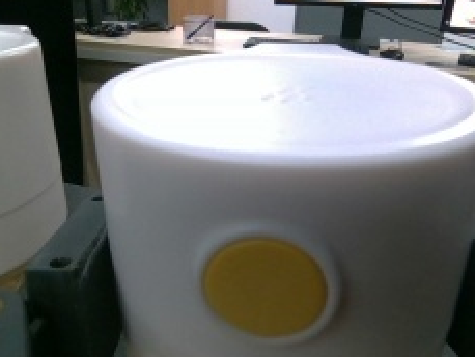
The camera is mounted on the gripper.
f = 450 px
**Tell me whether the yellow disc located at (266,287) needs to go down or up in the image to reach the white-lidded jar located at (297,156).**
up

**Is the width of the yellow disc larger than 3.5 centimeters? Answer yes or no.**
no

